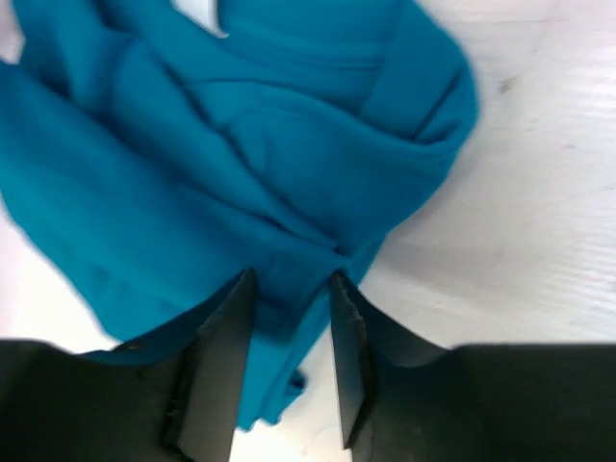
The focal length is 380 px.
the spot at pixel [309, 333] distance from lens (centimetres)	17.3
estimated depth of the spot at pixel [382, 355] (centimetres)	6.7
Euclidean the spot at pixel [92, 192]–the spot at pixel [309, 333] (centimetres)	11.5
the spot at pixel [382, 355] / the spot at pixel [438, 252] distance (centimetres)	9.3
the spot at pixel [554, 180] z distance from camera (centimetres)	12.3
further back: the spot at pixel [449, 134] or the spot at pixel [321, 237]	spot at pixel [321, 237]
